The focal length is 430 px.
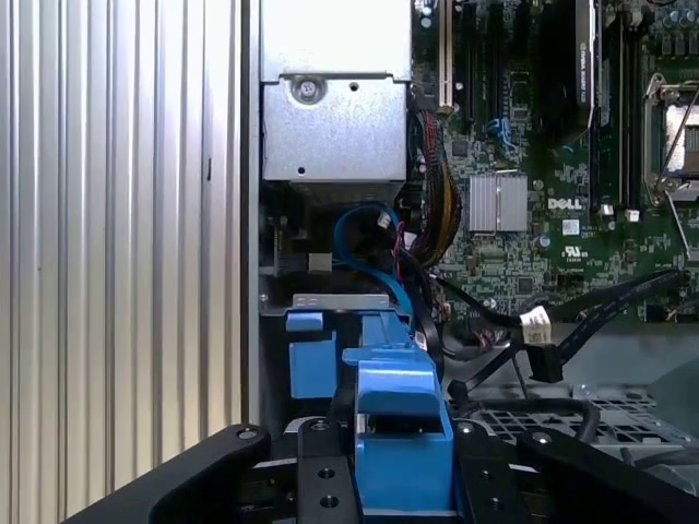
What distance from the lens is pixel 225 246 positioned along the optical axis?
35.5 centimetres

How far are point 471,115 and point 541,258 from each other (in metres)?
0.122

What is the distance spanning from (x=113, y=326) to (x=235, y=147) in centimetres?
17.9

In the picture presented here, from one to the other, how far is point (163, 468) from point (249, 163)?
0.126 metres

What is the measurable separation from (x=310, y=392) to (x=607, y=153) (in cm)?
27.3

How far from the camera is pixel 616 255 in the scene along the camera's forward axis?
33.2 cm

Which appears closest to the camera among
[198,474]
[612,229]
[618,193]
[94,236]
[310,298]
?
[198,474]

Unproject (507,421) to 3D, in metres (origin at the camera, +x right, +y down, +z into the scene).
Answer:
(0.107, 0.105, 0.291)

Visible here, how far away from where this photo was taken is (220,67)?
0.354 metres

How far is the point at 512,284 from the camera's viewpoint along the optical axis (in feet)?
1.088

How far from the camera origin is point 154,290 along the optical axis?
0.353 meters

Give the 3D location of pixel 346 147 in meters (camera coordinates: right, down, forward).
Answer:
(-0.002, -0.052, 0.187)

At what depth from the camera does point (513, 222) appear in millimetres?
323

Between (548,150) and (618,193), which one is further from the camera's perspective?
(548,150)

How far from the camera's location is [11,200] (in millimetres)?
352

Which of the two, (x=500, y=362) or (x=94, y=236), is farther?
(x=94, y=236)

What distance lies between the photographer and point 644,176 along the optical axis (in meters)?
0.329

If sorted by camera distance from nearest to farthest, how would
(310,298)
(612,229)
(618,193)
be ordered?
(310,298) → (618,193) → (612,229)

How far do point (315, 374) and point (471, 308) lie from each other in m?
0.172

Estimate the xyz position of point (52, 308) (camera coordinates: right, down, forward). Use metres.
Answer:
(-0.245, 0.034, 0.352)

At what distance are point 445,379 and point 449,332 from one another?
37 millimetres

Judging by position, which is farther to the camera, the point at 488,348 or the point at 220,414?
the point at 220,414

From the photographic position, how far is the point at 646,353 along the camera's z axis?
0.345 meters
